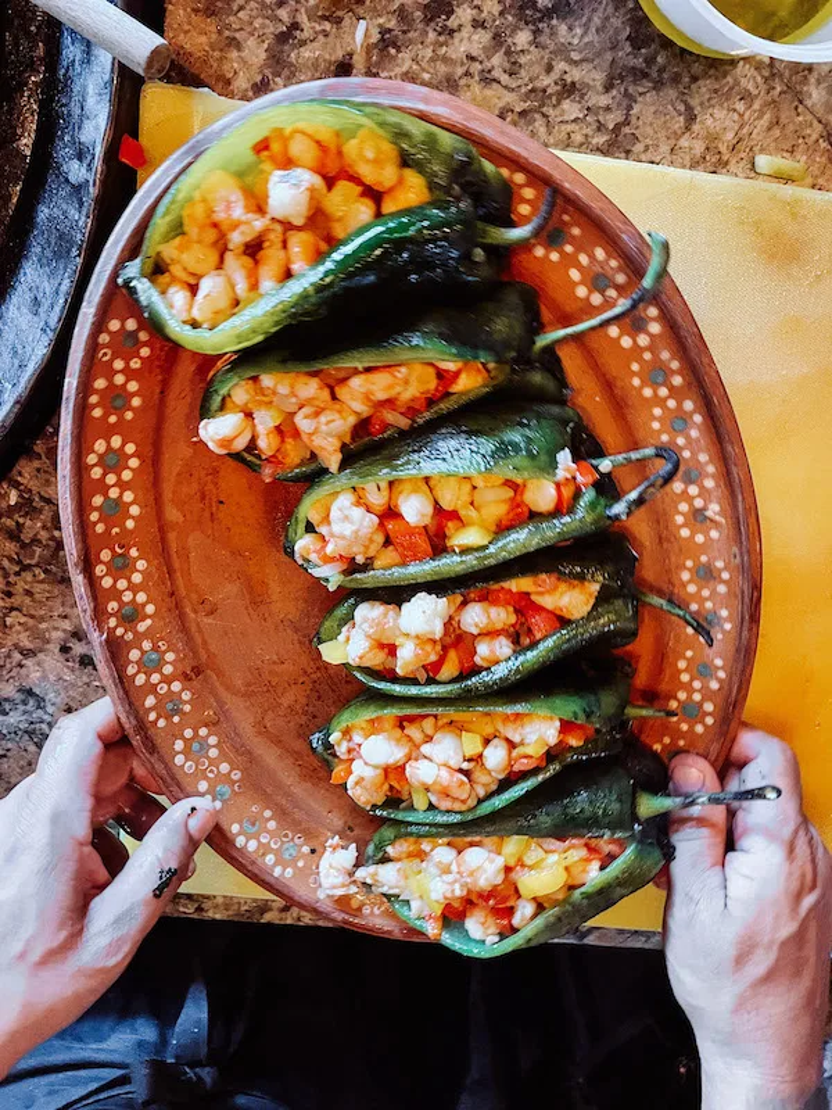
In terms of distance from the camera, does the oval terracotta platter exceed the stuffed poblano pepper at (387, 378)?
yes

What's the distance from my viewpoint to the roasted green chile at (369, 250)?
Depth: 424 mm.

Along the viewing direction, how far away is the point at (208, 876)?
563 mm from the camera.

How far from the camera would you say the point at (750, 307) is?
Close to 524 mm.

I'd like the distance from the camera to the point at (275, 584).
515 mm from the camera.

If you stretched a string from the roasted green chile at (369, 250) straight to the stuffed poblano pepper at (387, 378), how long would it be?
It's about 43 mm.

